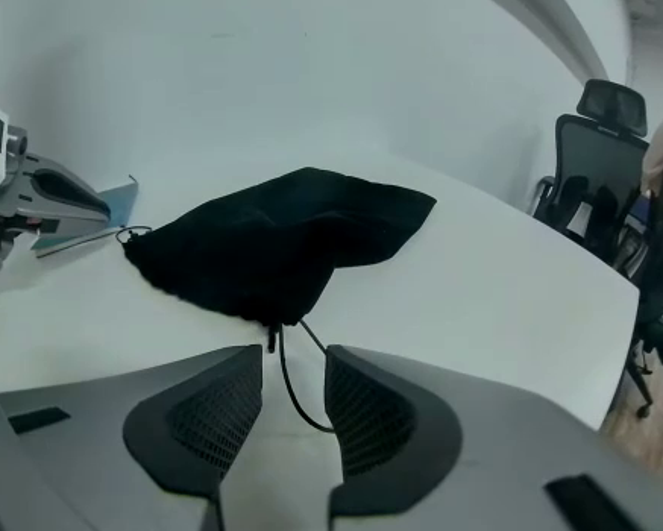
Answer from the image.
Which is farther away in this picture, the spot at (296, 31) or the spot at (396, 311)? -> The spot at (296, 31)
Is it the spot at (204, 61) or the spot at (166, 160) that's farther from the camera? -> The spot at (166, 160)
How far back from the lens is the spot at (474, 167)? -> Approximately 78.3 cm
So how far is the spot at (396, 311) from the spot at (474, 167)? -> Approximately 87.3 cm
